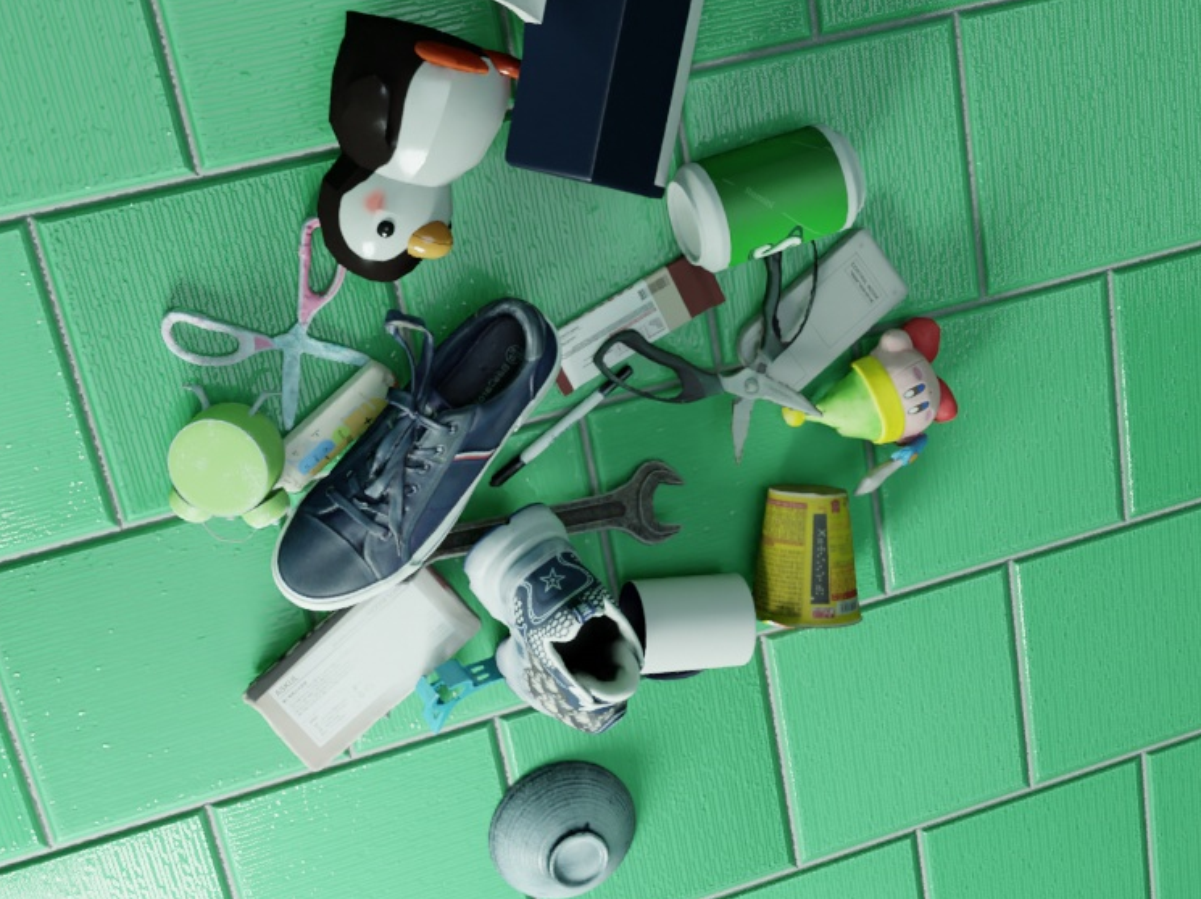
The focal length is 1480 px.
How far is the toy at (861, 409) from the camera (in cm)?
126.0
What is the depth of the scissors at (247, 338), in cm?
113.1
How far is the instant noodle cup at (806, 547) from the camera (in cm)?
126.8
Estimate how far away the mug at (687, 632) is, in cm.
126.6
